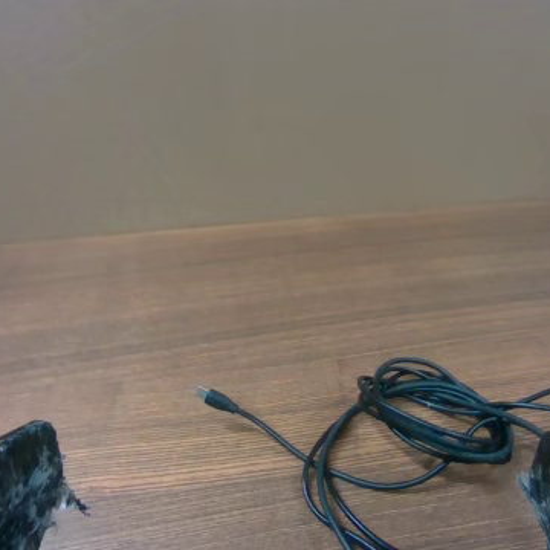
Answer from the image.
gripper has to go right for the small plug? Format: JSON -> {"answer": false}
What's the forward offset of the small plug from the fingertips along the tool axis, in inches? Format: JSON -> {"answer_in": 7.7}
